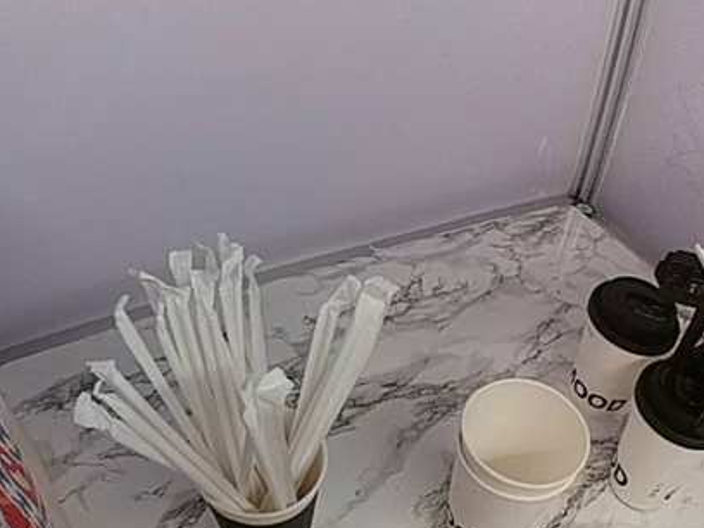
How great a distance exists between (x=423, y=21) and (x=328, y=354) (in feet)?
1.384

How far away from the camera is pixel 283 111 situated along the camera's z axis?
1.932 feet

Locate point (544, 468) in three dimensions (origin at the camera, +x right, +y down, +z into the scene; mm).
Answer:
(142, 146, 391)

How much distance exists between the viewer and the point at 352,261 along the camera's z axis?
2.276 feet

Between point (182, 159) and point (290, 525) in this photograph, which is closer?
point (290, 525)

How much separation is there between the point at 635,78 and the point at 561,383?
1.596 feet

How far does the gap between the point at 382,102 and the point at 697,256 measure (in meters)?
0.398

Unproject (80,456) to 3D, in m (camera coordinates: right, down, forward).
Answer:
(-0.241, 0.165, 0.455)

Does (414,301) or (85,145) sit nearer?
(85,145)

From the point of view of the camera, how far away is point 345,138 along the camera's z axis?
64.5 cm

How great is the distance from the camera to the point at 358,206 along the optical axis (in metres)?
0.707

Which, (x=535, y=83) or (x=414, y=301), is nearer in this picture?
(x=414, y=301)

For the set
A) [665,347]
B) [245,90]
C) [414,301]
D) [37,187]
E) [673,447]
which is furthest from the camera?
[414,301]

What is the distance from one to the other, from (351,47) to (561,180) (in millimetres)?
443

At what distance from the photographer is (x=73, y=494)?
1.392 feet

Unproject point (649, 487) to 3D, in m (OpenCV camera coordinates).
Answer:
(0.245, 0.176, 0.408)

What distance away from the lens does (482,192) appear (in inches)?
31.41

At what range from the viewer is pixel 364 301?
33.0cm

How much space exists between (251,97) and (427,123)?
0.225 m

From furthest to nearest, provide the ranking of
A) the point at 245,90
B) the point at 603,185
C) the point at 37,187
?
the point at 603,185 > the point at 245,90 > the point at 37,187

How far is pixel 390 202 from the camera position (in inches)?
28.67

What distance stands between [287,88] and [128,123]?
0.163 meters

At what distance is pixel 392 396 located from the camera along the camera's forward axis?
53.3 cm
